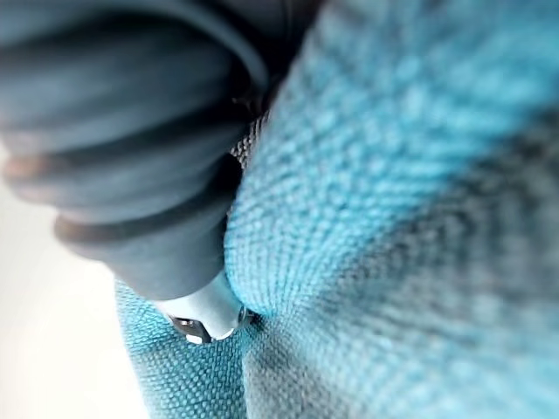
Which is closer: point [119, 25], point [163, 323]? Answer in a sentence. From the camera's viewpoint, the closer of point [119, 25] and point [163, 323] is point [119, 25].
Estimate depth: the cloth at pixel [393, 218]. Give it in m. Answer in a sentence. The photo places the cloth at pixel [393, 218] at a depth of 0.05 meters.
